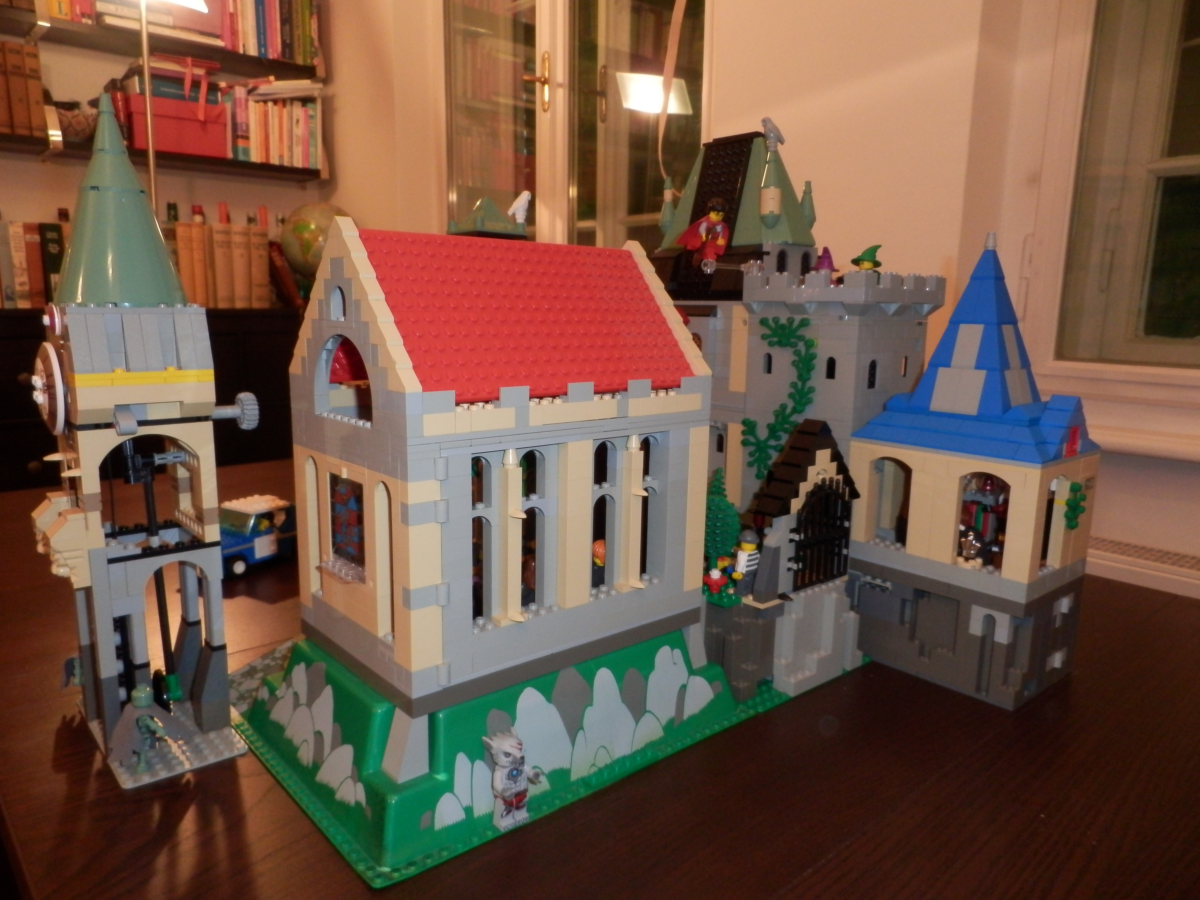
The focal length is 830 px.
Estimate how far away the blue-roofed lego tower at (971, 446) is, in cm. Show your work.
Endpoints: (992, 239), (938, 682)
Real size ≈ 30.9 cm
Apparent size = √((992 - 938)² + (682 - 239)²) = 446 px
Depth = focal length × real size / apparent size = 830 × 30.9 / 446 = 57.5 cm
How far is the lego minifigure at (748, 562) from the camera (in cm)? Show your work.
Endpoints: (752, 529), (741, 596)
Real size ≈ 4.4 cm
Apparent size = √((752 - 741)² + (596 - 529)²) = 68 px
Depth = focal length × real size / apparent size = 830 × 4.4 / 68 = 53.7 cm
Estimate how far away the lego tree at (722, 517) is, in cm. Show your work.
Endpoints: (715, 469), (711, 567)
Real size ≈ 6.6 cm
Apparent size = √((715 - 711)² + (567 - 469)²) = 98 px
Depth = focal length × real size / apparent size = 830 × 6.6 / 98 = 55.9 cm
